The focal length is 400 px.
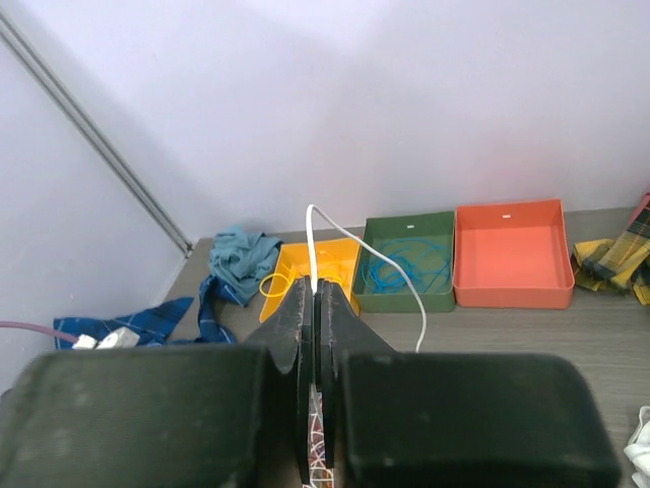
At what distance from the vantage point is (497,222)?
78.4 cm

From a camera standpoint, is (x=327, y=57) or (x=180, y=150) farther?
(x=180, y=150)

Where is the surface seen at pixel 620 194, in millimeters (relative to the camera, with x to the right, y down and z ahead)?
(534, -89, 716)

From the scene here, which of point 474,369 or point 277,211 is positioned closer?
point 474,369

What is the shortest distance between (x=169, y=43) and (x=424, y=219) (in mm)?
582

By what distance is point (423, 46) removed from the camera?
23.92 inches

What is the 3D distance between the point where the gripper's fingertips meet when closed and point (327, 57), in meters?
0.60

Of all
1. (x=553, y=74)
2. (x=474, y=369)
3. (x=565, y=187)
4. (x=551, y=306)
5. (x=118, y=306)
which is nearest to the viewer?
(x=474, y=369)

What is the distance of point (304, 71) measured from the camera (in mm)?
685

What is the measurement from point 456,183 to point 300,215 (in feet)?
1.21

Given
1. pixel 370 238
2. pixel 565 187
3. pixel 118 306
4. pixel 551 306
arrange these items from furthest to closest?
pixel 118 306 > pixel 370 238 > pixel 565 187 > pixel 551 306

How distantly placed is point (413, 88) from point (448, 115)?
0.08 meters

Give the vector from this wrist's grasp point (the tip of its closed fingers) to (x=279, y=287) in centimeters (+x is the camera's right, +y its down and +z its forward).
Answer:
(-9.6, 7.4, 69.5)

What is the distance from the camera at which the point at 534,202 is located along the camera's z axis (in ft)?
2.40

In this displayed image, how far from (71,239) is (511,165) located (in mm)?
912

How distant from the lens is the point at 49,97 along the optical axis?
32.40 inches

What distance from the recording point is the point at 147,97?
805 millimetres

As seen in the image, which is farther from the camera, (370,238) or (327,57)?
(370,238)

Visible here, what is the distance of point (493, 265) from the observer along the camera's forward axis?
0.74 metres

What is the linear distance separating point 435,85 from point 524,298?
375 mm

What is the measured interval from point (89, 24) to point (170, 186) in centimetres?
38.0

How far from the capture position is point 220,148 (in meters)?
0.86

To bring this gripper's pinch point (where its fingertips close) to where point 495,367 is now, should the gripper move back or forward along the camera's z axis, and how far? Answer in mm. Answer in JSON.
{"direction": "back", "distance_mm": 116}

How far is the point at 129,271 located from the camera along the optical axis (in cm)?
98.6

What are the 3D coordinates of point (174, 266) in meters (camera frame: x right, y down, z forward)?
(-0.429, 0.066, 1.118)

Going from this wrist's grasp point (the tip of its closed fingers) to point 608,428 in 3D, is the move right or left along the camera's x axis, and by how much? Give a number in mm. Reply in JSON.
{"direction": "right", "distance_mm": 372}

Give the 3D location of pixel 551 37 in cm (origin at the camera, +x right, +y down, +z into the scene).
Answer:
(31.8, -29.1, 55.6)
